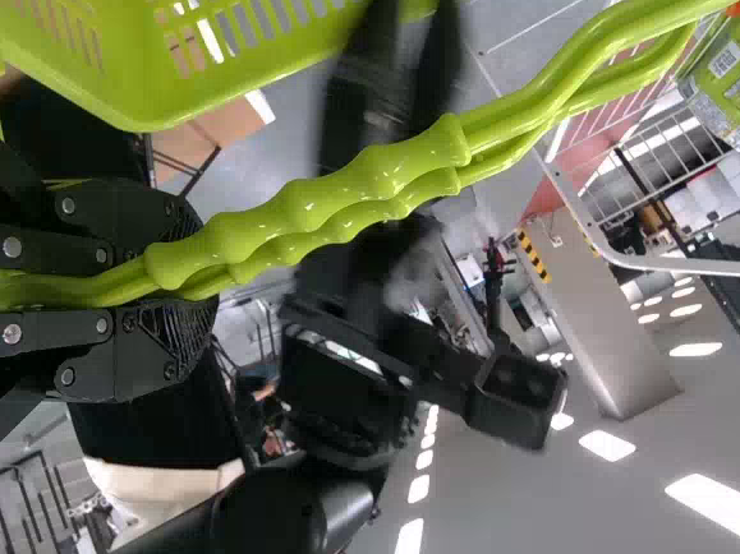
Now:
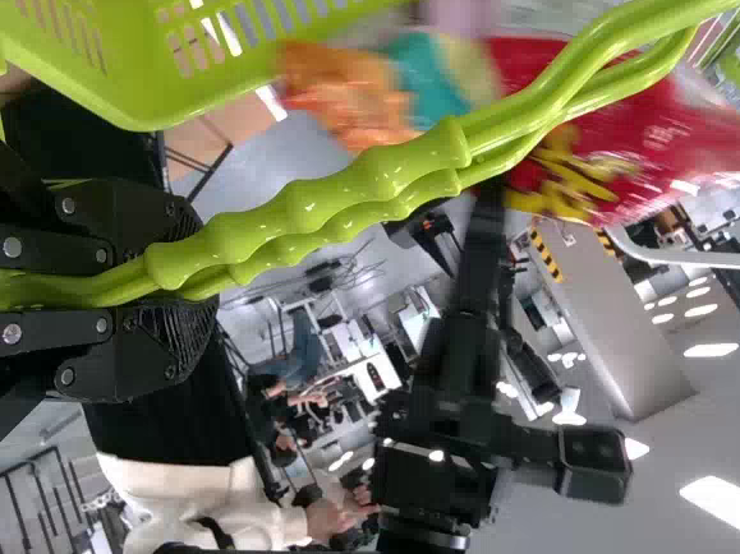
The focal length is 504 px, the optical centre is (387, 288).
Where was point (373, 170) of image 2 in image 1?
moved
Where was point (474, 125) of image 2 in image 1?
moved
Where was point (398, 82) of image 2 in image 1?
moved
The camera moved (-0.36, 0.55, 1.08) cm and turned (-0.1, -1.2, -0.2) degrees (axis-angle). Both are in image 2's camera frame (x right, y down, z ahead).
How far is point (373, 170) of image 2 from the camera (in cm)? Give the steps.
In image 1: it moved, so can't triangulate
Depth: about 14.0 cm
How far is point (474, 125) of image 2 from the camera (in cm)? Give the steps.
In image 1: it moved, so can't triangulate
Depth: about 14.5 cm
